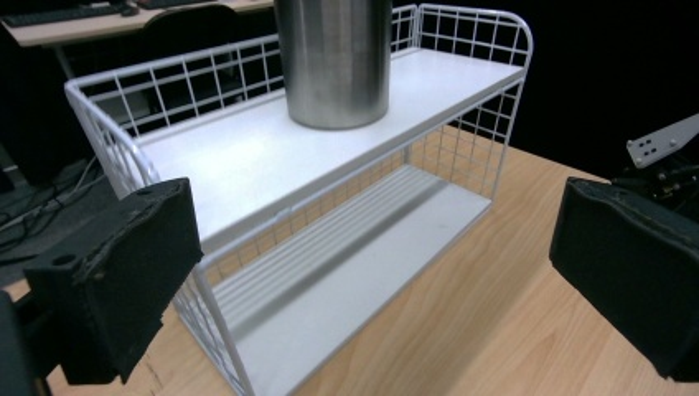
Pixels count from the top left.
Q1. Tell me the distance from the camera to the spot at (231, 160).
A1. 248mm

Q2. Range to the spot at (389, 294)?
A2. 384mm

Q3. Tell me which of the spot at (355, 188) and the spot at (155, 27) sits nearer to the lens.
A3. the spot at (355, 188)

